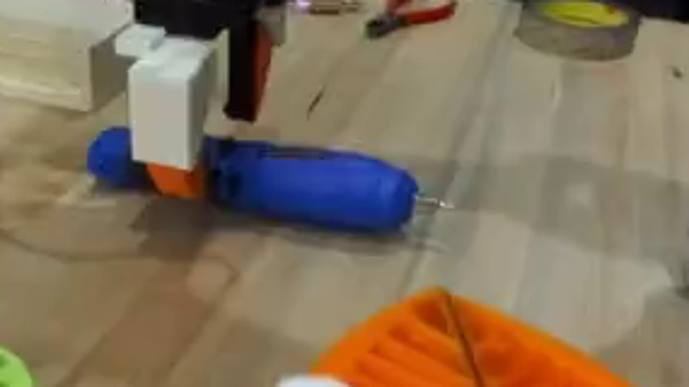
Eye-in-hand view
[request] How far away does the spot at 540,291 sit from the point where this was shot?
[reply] 50.3 cm
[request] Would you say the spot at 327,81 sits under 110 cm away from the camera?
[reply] yes
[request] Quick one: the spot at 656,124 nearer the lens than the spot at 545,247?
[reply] no
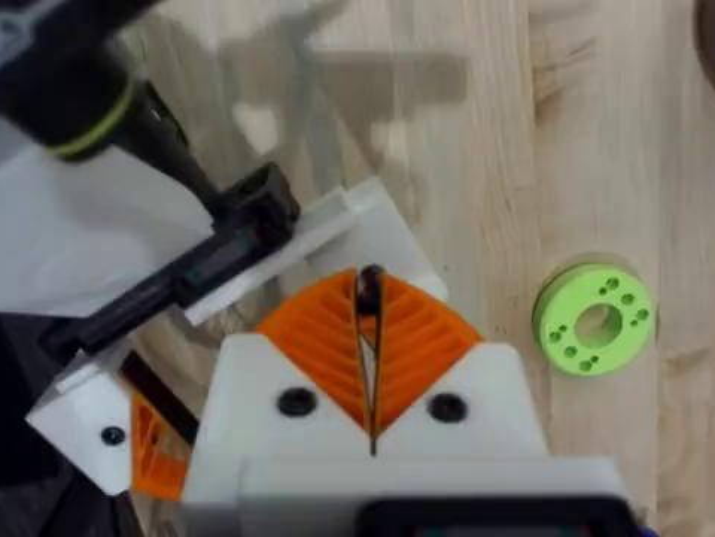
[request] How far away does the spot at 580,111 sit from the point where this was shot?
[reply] 37.8 cm
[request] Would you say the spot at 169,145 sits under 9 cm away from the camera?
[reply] no
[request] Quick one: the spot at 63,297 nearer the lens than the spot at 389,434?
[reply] no
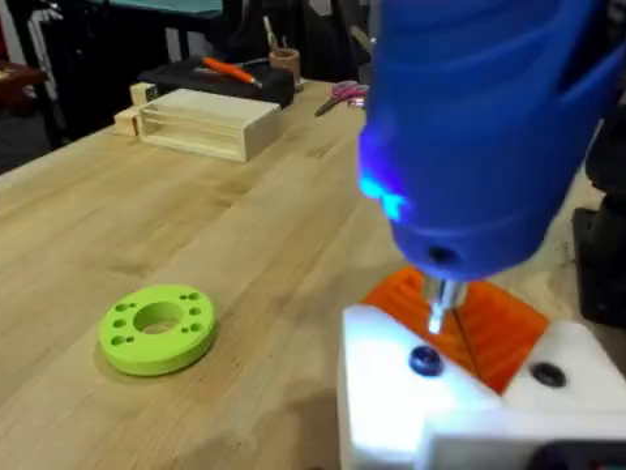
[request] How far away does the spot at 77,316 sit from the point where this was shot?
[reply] 40.8 cm
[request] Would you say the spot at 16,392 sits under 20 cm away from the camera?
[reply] no
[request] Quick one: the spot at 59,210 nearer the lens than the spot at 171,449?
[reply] no
